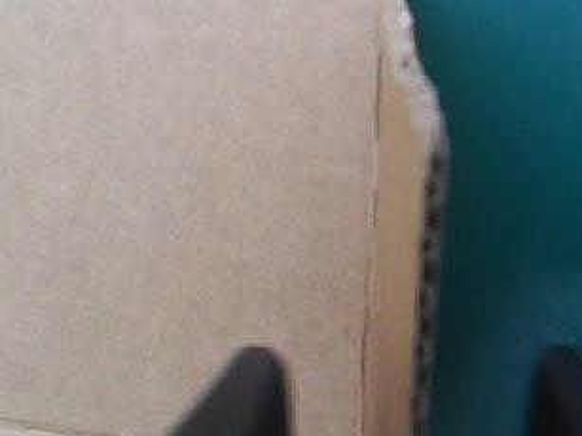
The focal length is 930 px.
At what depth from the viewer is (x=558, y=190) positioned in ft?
0.48

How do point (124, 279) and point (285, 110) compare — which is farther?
point (124, 279)

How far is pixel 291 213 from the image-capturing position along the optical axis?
0.17m

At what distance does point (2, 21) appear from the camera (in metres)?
0.17

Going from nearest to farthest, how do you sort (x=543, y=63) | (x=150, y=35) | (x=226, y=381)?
(x=226, y=381) < (x=543, y=63) < (x=150, y=35)

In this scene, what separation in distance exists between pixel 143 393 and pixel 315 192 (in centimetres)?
5.6

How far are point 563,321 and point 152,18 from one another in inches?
3.41

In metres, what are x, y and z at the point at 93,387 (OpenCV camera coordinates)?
(-0.038, 0.033, 0.191)

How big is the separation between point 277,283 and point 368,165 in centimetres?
2.9

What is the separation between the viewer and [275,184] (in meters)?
0.17

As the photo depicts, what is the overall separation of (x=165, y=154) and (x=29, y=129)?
27 mm

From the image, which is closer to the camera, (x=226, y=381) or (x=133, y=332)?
(x=226, y=381)

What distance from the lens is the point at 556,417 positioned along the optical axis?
0.10m

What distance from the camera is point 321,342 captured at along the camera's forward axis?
0.565 feet

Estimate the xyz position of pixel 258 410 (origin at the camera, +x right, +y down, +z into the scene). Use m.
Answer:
(-0.003, 0.020, 0.101)

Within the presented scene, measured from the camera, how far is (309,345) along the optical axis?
0.17 meters

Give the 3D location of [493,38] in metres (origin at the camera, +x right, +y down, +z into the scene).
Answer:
(0.032, -0.028, 0.143)

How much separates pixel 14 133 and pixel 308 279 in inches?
2.38

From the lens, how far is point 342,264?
16.6 centimetres

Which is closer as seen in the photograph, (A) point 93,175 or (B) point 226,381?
(B) point 226,381

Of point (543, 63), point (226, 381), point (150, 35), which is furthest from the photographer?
point (150, 35)

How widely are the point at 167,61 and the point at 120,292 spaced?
0.05 m

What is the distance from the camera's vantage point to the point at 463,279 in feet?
0.50
